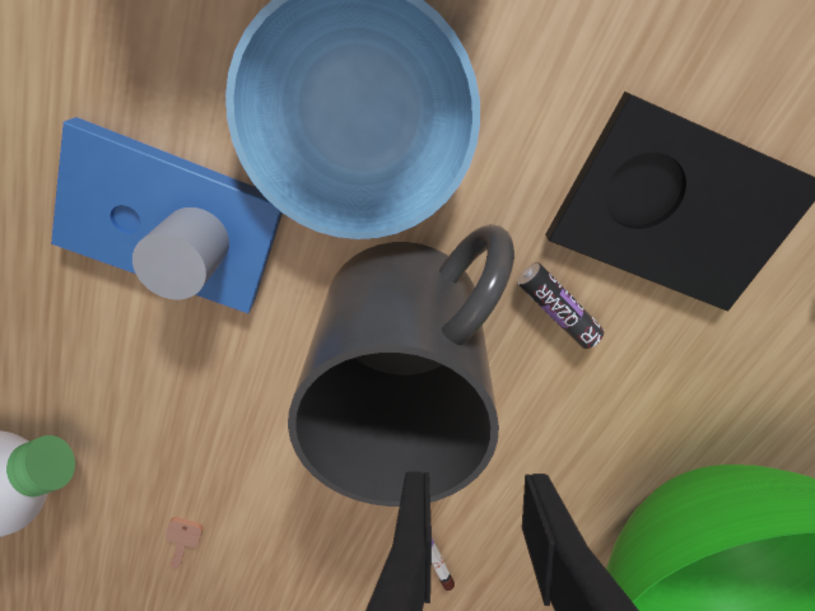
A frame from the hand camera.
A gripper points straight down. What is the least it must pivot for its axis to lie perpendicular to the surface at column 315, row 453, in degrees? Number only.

90

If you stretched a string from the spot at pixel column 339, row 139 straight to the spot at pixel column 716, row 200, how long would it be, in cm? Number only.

16.5

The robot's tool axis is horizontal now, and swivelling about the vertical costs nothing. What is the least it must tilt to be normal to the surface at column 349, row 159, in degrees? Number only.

90

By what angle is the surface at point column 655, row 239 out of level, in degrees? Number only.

0

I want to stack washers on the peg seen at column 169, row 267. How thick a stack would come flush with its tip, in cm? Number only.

3.1

